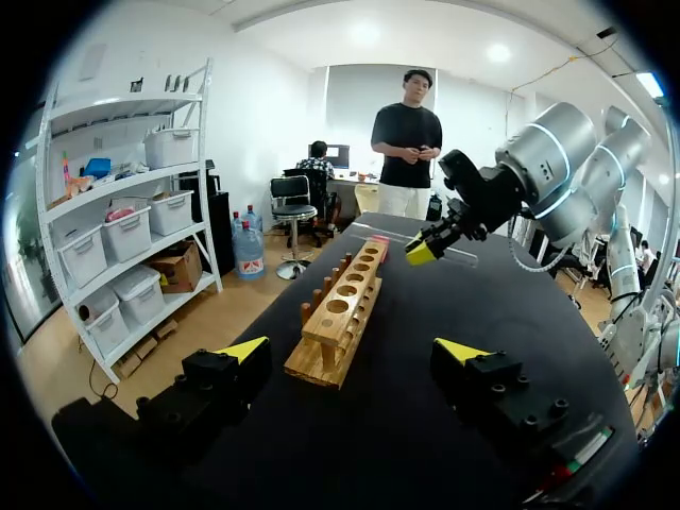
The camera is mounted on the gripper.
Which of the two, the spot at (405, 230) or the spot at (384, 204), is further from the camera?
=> The spot at (384, 204).
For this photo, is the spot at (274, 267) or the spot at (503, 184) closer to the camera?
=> The spot at (503, 184).
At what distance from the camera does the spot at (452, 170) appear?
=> 0.24 meters.
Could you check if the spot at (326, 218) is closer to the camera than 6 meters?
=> Yes.
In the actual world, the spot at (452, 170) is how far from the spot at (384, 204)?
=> 1.23 meters.
